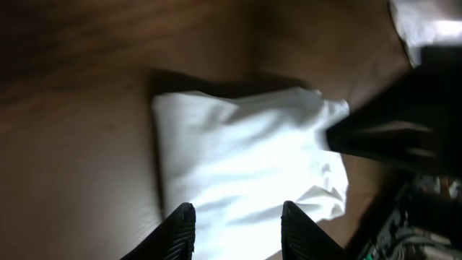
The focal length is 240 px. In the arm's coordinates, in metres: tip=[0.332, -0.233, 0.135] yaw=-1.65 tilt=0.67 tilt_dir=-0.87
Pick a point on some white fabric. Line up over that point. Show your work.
White fabric: pixel (246, 162)
Going straight down, the gripper lands at: (163, 169)
Gap right in the picture ~ 0.072 m
Gap up in the picture ~ 0.004 m
Picture right, in the arm's axes = (cos(yaw), sin(yaw)) = (cos(-1.65), sin(-1.65)) = (-0.079, -0.997)
Picture up, in the arm's axes = (-sin(yaw), cos(yaw)) = (0.997, -0.079)
Move = gap right * picture right + gap up * picture up = 0.072 * (-0.079, -0.997) + 0.004 * (0.997, -0.079) = (-0.002, -0.072) m
New position = tip + move = (0.332, -0.233) + (-0.002, -0.072) = (0.330, -0.305) m
Distance to move = sqrt((-0.002)**2 + (-0.072)**2) = 0.072 m
Lined up before the move (within 0.02 m)? 0.072 >= 0.02, so no
